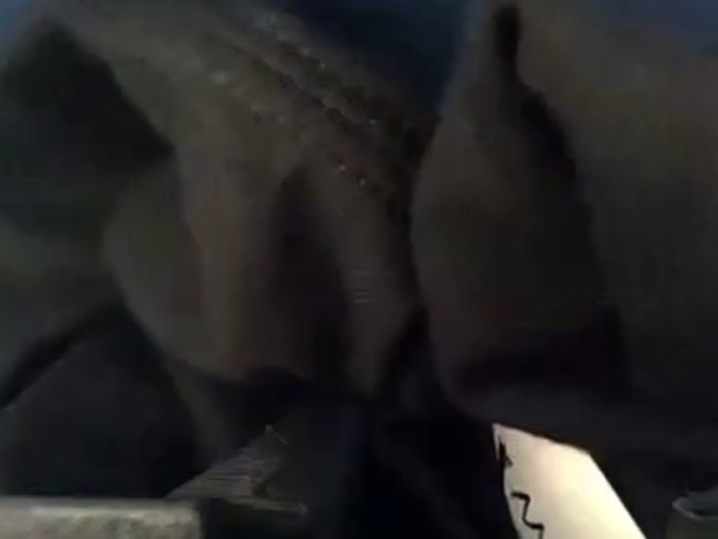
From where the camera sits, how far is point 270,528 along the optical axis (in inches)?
1.82

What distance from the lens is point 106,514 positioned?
1.41 inches

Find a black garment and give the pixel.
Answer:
(360, 288)

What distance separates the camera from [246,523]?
0.042 m

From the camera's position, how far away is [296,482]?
0.062 m

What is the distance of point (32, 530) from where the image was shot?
36mm

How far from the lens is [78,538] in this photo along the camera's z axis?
0.118 ft
